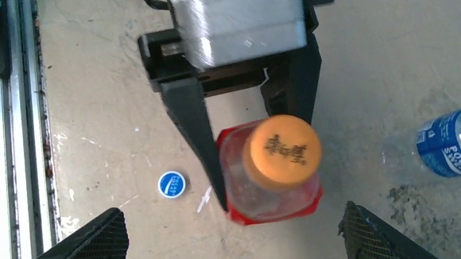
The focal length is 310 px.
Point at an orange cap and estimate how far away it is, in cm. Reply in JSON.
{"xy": [283, 146], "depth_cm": 12.4}
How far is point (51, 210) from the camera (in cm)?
31.9
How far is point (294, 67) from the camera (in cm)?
16.8
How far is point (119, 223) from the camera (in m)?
0.091
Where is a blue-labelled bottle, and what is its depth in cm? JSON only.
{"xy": [439, 152], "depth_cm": 30.7}
